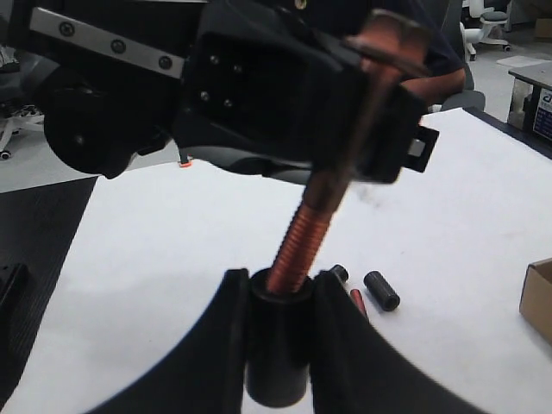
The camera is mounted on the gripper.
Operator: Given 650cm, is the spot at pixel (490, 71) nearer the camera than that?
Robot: Yes
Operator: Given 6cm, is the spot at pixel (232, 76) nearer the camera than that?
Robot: No
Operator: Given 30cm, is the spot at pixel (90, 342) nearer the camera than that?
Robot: No
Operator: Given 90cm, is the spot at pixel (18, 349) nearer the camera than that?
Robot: Yes
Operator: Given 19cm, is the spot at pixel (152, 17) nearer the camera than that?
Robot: Yes
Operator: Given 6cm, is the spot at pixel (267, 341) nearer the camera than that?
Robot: No
